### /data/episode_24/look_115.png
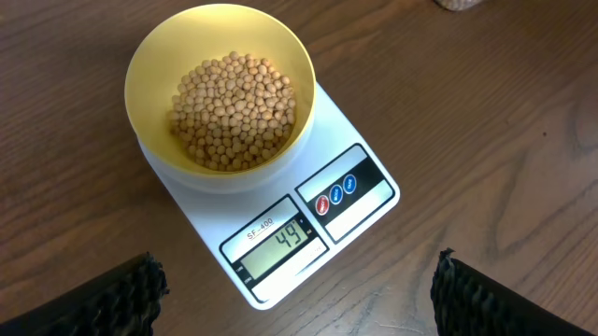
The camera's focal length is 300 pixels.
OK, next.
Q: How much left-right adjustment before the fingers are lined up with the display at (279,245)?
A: left by 1.6 cm
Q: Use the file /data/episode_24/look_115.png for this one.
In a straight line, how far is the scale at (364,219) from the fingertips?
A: ~16.2 cm
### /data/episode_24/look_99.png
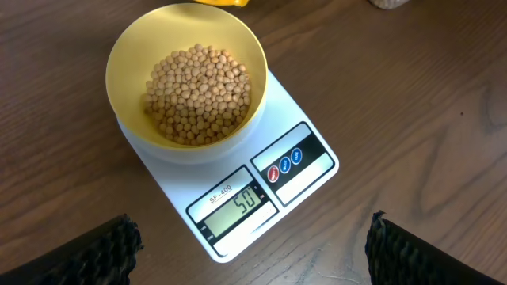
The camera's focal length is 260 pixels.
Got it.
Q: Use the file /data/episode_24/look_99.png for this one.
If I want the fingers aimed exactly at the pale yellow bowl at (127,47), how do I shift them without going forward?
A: left by 9.6 cm / up by 5.2 cm
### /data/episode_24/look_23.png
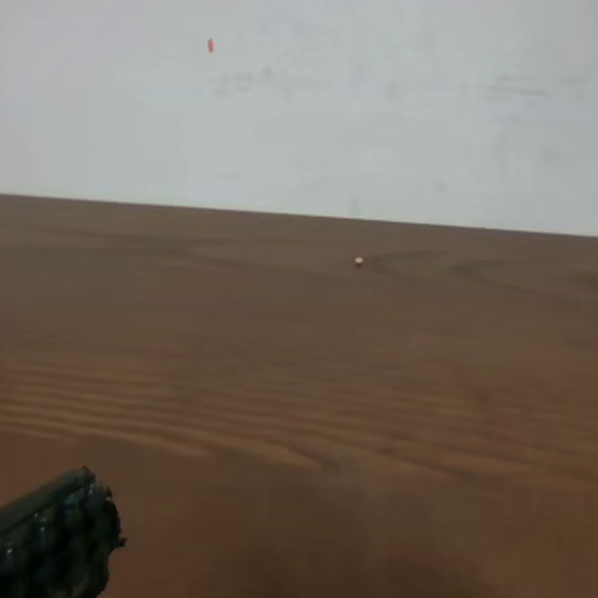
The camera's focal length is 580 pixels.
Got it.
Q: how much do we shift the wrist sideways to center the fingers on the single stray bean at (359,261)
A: left by 1.7 cm
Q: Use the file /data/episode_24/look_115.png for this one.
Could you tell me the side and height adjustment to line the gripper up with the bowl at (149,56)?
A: left by 9.9 cm / up by 5.1 cm
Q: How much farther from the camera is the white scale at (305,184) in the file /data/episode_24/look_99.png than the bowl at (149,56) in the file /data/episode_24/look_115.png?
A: 5.1 cm
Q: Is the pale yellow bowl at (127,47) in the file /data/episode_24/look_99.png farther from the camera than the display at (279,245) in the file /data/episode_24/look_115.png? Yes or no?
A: no
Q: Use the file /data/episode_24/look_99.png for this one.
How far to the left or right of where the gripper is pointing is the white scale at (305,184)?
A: right by 4.8 cm
